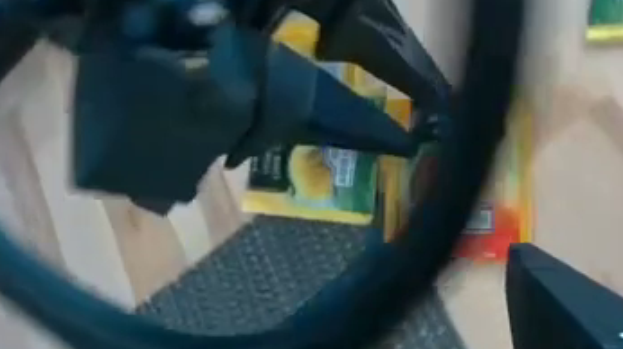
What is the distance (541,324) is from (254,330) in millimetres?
226

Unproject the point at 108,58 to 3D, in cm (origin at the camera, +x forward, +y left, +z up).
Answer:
(15.5, 5.0, 2.9)

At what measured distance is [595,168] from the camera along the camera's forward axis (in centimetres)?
21.5

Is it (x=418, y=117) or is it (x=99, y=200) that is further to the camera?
(x=99, y=200)

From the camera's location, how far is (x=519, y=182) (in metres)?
0.232

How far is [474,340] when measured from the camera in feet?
0.754

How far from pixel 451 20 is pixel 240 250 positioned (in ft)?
0.511

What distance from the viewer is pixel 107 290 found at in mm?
362

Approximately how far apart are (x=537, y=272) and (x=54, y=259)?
0.367m

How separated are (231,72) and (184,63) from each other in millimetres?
12

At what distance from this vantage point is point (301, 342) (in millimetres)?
69

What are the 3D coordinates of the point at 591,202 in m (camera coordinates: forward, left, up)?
(0.214, -0.109, -0.011)

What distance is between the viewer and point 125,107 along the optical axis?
5.78 inches

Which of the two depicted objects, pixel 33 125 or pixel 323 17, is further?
pixel 33 125

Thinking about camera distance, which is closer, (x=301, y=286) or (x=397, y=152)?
(x=397, y=152)

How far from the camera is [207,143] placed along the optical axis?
16.4 centimetres

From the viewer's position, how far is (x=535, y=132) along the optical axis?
0.232 m

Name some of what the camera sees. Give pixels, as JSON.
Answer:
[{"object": "black cable", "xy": [445, 178]}]
